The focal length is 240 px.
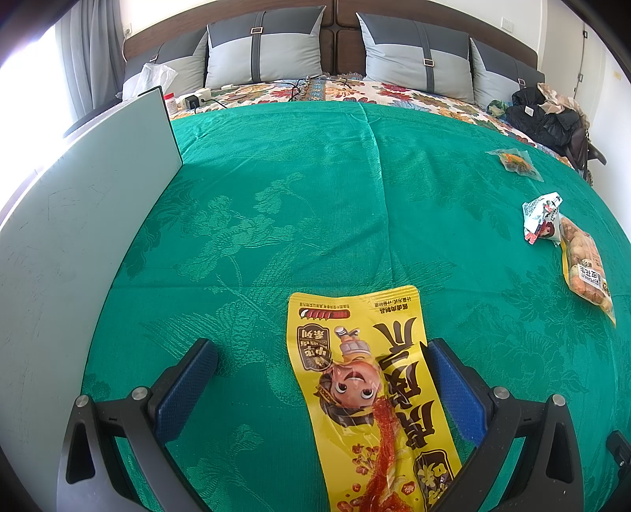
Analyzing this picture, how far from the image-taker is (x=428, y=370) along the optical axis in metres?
0.096

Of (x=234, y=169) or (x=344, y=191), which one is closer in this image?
(x=344, y=191)

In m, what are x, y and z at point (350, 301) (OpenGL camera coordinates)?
(0.017, -0.016, -0.127)

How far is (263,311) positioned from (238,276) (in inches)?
1.13

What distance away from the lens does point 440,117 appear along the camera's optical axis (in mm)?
342

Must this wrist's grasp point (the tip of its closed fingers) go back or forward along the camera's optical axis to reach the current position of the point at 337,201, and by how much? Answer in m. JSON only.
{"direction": "forward", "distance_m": 0.048}

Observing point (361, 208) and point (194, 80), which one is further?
point (194, 80)

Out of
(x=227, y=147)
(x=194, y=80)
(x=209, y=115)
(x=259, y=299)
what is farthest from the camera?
(x=194, y=80)

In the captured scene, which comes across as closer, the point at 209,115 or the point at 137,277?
the point at 137,277

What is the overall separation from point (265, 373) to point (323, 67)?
127.3 centimetres

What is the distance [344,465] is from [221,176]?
0.779ft

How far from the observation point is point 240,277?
13.9cm

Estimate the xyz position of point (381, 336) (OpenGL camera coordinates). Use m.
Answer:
(0.031, -0.031, -0.112)

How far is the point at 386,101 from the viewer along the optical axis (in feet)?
1.970

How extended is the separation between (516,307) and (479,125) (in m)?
0.800

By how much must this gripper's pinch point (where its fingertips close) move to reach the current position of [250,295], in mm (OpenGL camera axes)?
(-38, 21, -2)

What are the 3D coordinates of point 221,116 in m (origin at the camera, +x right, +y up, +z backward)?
(-0.163, 0.258, -0.322)

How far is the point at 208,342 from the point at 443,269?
0.142 meters

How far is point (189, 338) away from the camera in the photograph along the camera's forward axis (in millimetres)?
116

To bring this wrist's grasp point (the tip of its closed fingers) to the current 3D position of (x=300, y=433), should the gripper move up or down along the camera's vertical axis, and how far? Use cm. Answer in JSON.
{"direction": "down", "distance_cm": 3.7}

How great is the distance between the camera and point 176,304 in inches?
5.04

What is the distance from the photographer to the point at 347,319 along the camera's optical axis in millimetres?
119

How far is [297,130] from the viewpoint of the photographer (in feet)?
0.871

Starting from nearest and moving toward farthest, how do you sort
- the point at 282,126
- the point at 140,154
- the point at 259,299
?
the point at 259,299 < the point at 140,154 < the point at 282,126

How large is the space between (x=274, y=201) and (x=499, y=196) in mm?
227

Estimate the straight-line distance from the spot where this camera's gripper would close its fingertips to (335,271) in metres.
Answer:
0.037

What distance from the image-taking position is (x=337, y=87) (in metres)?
0.713
